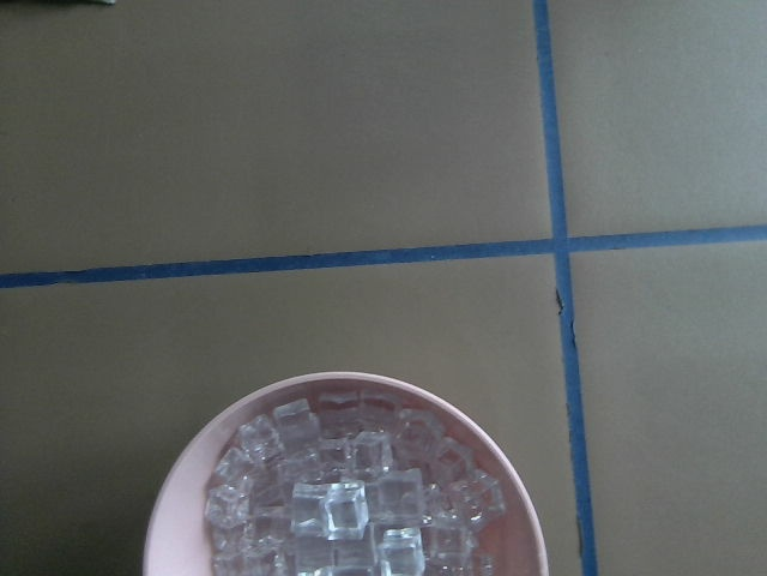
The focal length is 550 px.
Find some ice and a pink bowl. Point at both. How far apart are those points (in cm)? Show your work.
Ice: at (400, 551), depth ≈ 31.3 cm
Pink bowl: at (176, 551), depth ≈ 30.5 cm
Offset in the image plane ≈ 12.4 cm
Depth offset = 31.3 - 30.5 = 0.8 cm
Distance = √(offset in the image plane² + depth offset²) = √(12.4² + 0.8²) = 12.4 cm
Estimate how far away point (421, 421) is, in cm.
32.5
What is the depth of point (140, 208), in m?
0.392
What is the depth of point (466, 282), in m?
0.380
